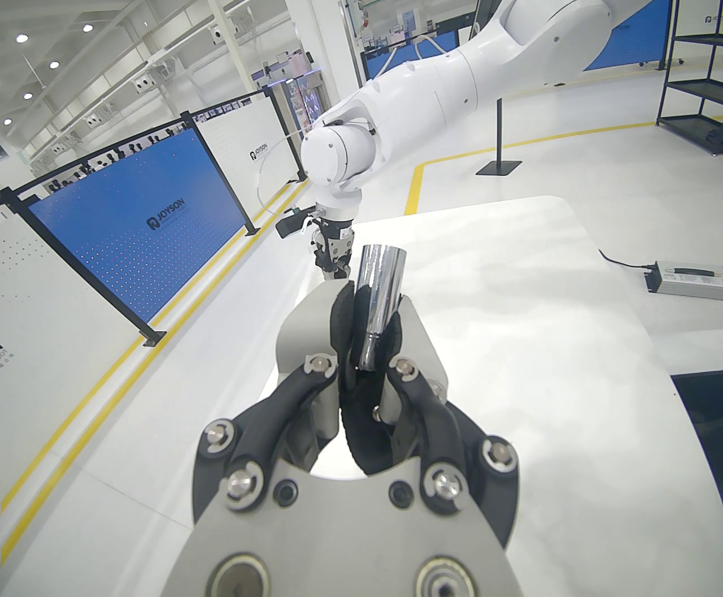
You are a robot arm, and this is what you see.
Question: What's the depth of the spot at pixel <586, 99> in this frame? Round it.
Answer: 291 centimeters

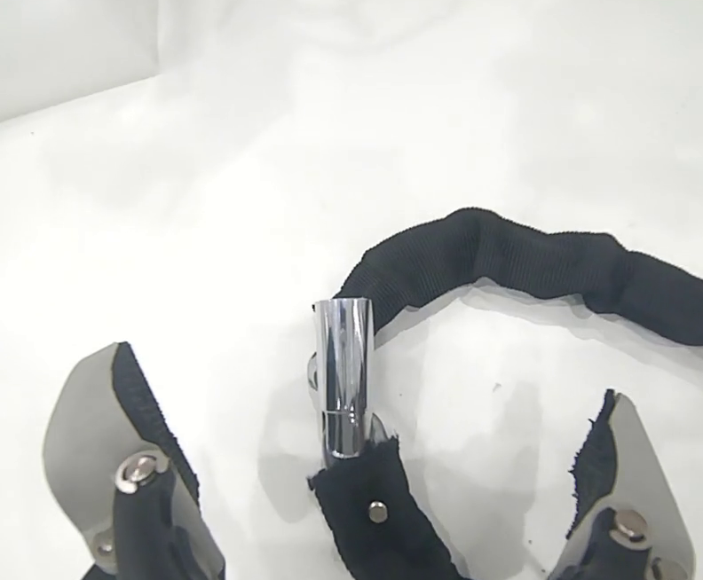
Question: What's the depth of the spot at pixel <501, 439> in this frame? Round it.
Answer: 15 centimeters

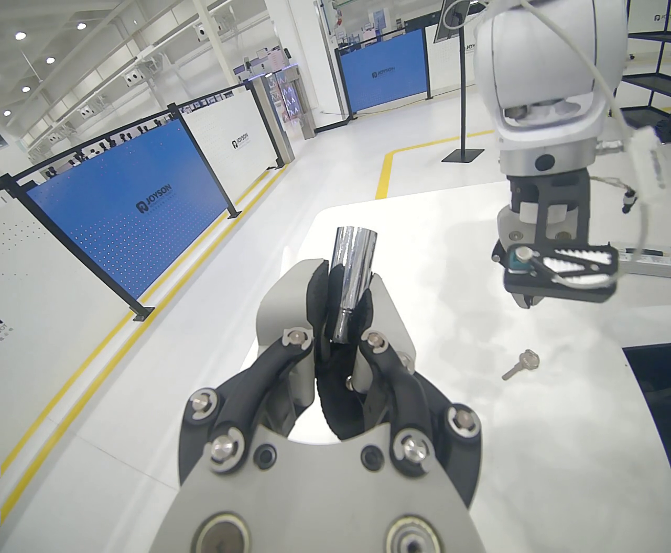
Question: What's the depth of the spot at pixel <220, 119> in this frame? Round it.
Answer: 277 centimeters

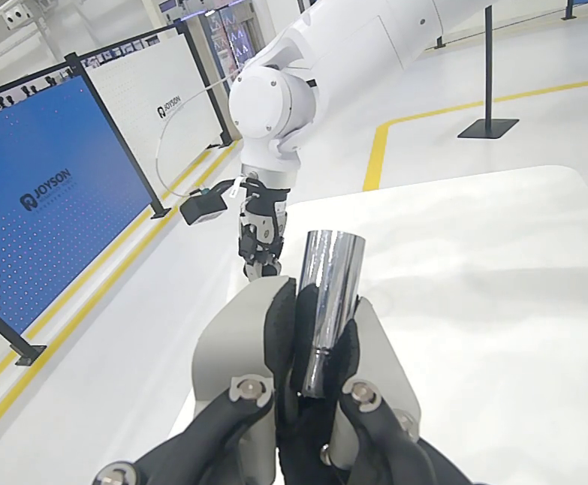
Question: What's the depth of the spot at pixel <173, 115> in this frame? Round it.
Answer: 338 centimeters

